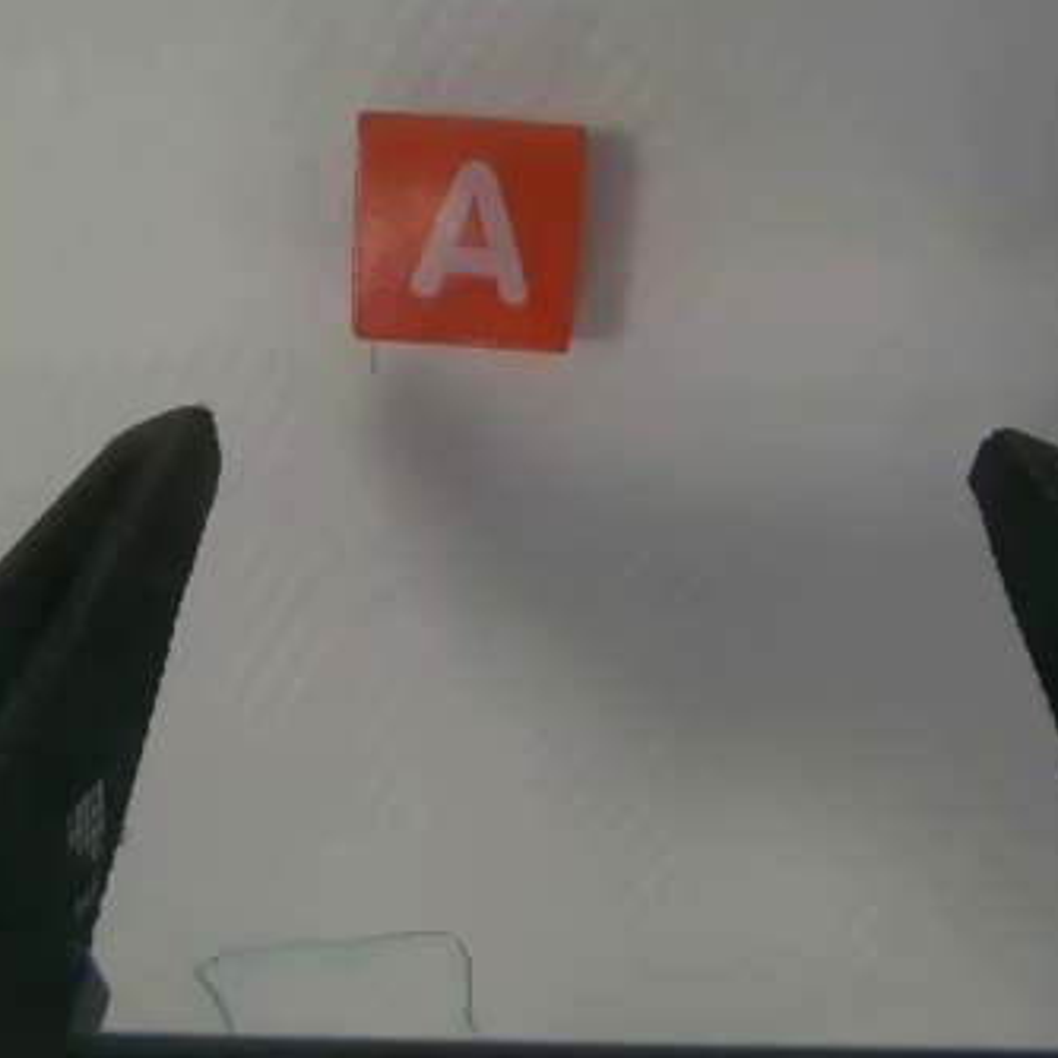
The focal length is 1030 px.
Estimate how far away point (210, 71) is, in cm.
14.6
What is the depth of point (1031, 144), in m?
0.145
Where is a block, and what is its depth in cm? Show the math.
Pixel: (470, 188)
Opposite edges: (356, 225), (577, 239)
Size in the image = √((577 - 356)² + (239 - 225)²) = 221 px
True size ≈ 2.9 cm
Depth = focal length · true size / size in the image = 1030 · 2.9 / 221 = 13.5 cm
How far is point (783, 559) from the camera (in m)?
0.164
